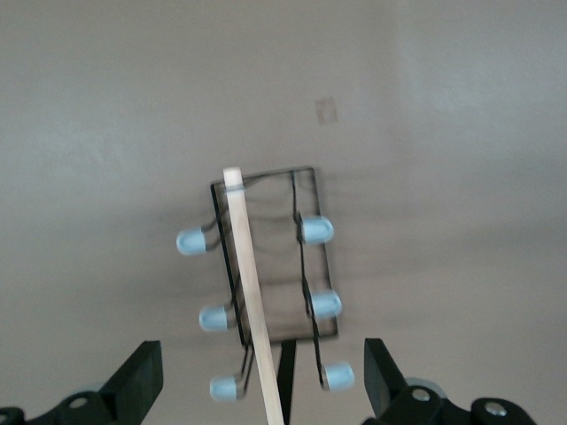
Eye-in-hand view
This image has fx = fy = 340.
The distance between the lens and the surface at x=46, y=18 is 41.1 centimeters.
Relative to the camera, the rod seen at x=250, y=275 sits at a depth of 27.5 centimeters.
Subtracting the depth of the surface at x=107, y=399 from that of the surface at x=80, y=174 gives 33.2 centimeters.
